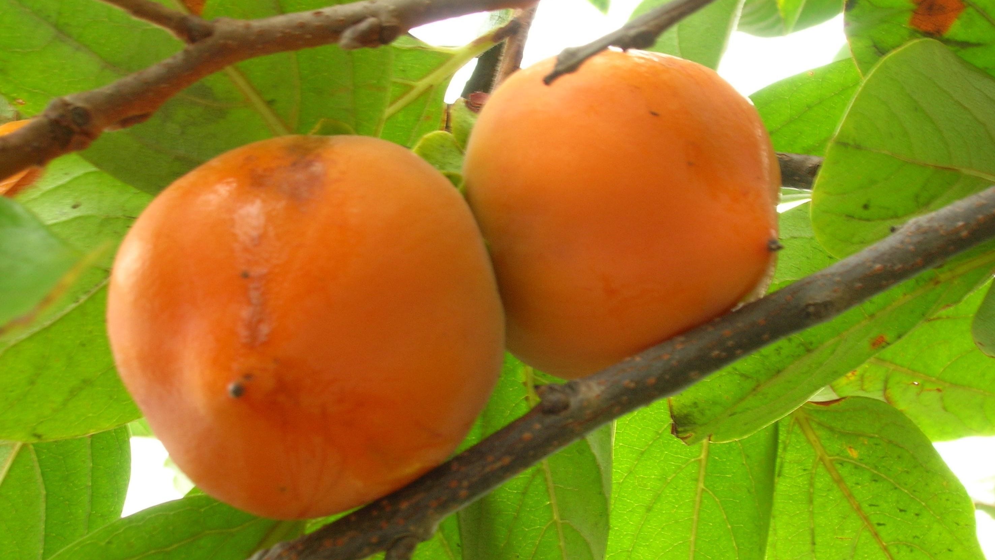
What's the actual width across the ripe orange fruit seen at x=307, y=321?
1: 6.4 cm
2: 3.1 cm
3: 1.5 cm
1
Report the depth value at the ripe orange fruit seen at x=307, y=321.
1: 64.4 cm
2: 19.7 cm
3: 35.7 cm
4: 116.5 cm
2
